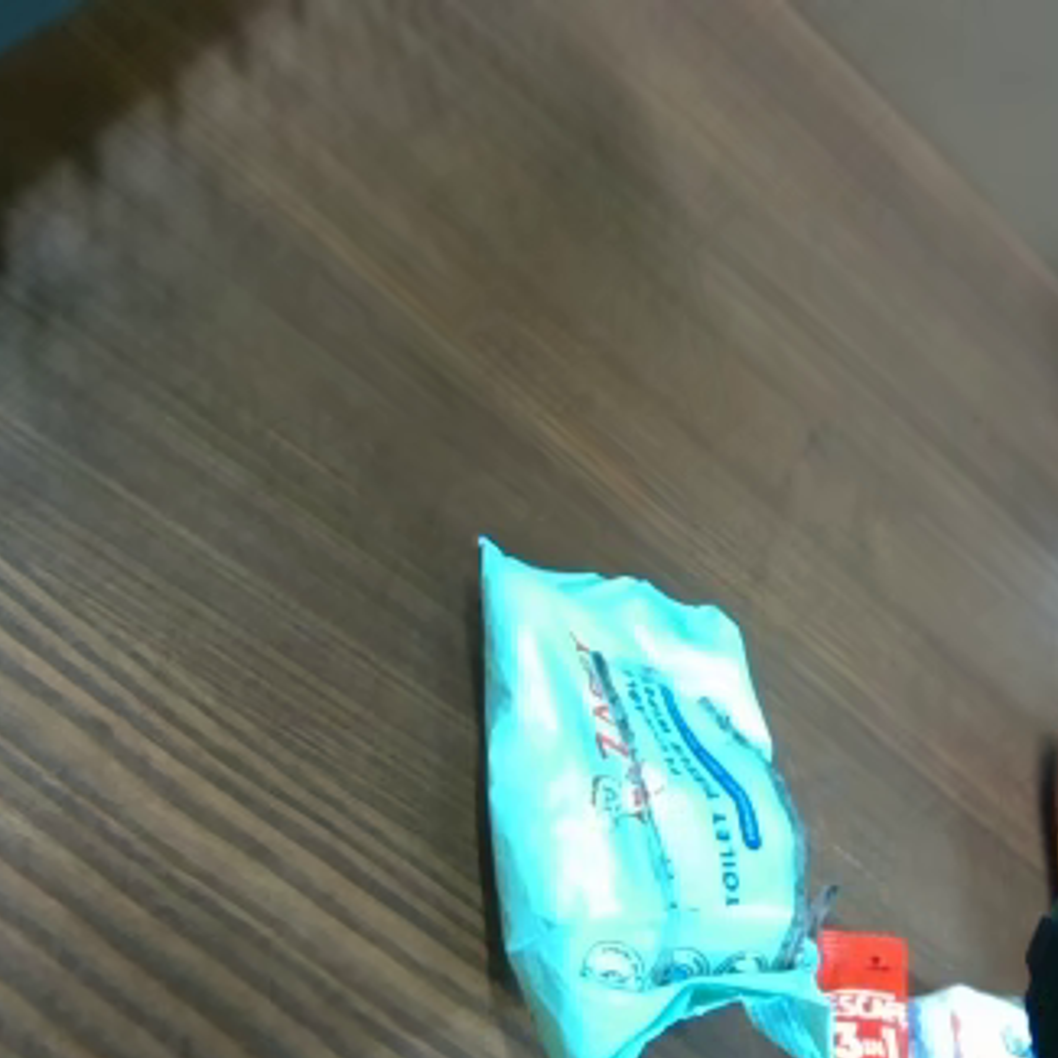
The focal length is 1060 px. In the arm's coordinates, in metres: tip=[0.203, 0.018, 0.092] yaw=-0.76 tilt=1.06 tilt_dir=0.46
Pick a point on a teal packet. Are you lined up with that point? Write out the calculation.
Teal packet: pixel (649, 831)
Where the gripper would land if lowered straight down: (134, 1055)
Offset right in the picture: about 0.085 m
Offset up in the picture: about 0.042 m
Picture right, in the arm's axes = (cos(yaw), sin(yaw)) = (cos(-0.76), sin(-0.76)) = (0.725, -0.689)
Picture up, in the arm's axes = (-sin(yaw), cos(yaw)) = (0.689, 0.725)
Move = offset right * picture right + offset up * picture up = 0.085 * (0.725, -0.689) + 0.042 * (0.689, 0.725) = (0.091, -0.028) m
Target = tip + move = (0.203, 0.018) + (0.091, -0.028) = (0.294, -0.010) m
Distance to move = sqrt(0.091^2 + (-0.028)^2) = 0.095 m
Lined up (within 0.02 m)? 0.095 >= 0.02, so no
